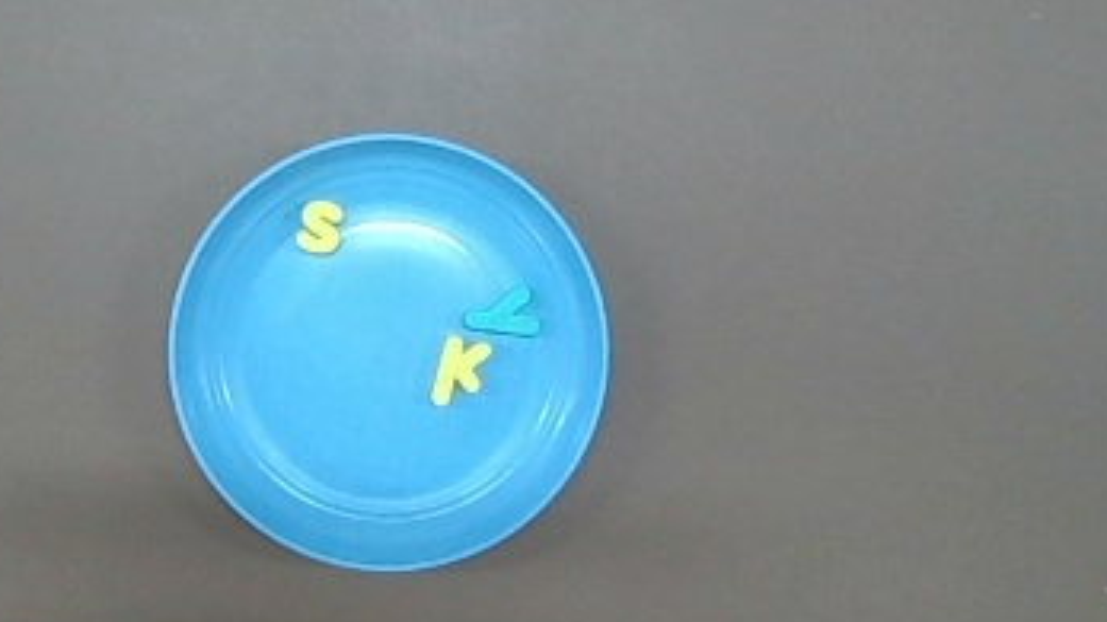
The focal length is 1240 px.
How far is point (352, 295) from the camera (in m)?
0.57
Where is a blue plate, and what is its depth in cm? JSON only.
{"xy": [393, 320], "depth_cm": 57.3}
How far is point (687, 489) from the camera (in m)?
0.59
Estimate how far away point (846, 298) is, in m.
0.58
